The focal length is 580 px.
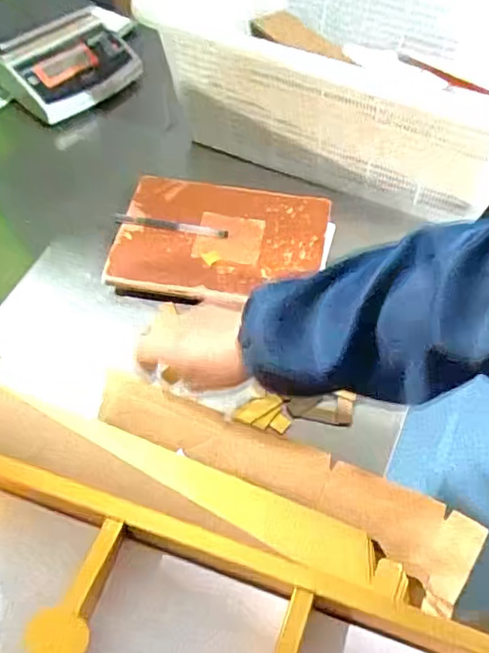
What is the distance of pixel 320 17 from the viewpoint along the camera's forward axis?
0.984 meters

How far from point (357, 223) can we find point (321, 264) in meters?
0.092

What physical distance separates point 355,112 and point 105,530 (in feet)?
1.710

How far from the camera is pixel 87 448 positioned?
544mm

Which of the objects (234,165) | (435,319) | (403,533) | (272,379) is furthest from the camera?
(234,165)

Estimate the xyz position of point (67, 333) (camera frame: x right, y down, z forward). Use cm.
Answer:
(-20.8, 0.8, 68.3)

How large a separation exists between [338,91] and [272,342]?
14.81 inches

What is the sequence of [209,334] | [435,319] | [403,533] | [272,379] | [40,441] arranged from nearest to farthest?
[435,319] < [272,379] < [403,533] < [40,441] < [209,334]

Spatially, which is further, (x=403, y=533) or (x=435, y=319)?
(x=403, y=533)

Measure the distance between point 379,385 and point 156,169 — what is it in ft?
2.091

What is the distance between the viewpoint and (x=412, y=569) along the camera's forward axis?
1.590ft

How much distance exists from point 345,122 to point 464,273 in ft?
1.315

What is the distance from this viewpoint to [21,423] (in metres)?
0.550

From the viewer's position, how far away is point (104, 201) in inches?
38.08

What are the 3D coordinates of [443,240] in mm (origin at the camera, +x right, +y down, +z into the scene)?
(127, -55, 366)

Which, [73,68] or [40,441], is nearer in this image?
[40,441]

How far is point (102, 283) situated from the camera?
2.273 ft

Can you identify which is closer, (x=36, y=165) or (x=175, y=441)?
(x=175, y=441)

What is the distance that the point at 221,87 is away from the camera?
2.470 ft

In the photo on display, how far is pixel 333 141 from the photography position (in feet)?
2.394

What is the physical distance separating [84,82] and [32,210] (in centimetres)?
22.0

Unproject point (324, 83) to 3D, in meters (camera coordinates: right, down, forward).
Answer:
(0.089, -0.269, 0.655)

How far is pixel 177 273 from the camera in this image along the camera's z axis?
2.229ft
